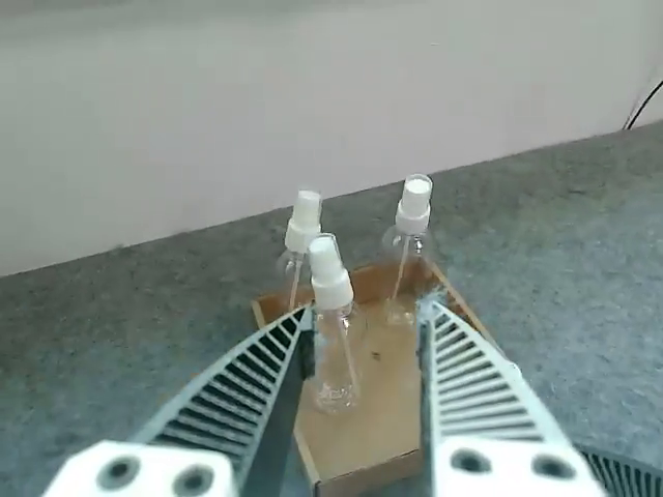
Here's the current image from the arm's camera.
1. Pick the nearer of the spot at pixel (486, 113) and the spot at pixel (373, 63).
spot at pixel (373, 63)
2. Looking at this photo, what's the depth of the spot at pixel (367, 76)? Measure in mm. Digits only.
467
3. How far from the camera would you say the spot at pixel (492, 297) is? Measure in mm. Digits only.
421
